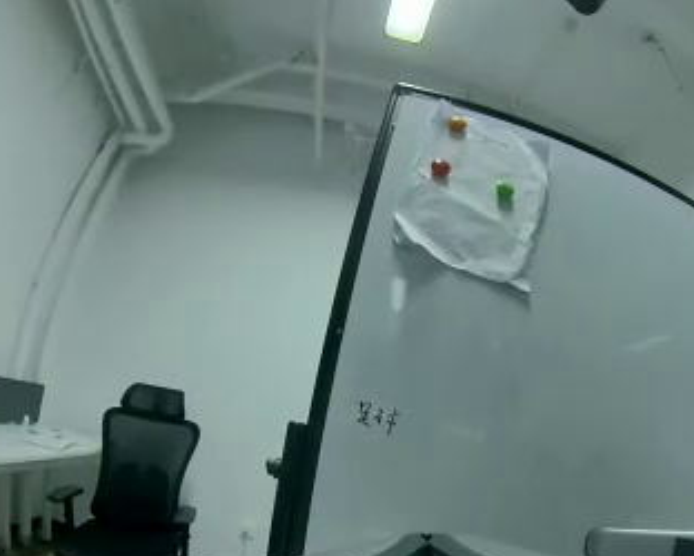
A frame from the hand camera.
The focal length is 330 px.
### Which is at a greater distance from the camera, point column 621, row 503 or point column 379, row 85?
point column 379, row 85

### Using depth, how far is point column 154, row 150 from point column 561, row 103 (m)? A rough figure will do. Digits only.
3.0

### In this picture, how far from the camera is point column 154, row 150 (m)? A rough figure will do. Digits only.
2.5

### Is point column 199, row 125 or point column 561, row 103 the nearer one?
point column 561, row 103

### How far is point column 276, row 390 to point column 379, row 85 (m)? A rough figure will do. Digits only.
2.2

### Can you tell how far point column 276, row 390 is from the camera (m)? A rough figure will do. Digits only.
2.0

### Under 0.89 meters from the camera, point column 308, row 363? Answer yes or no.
no

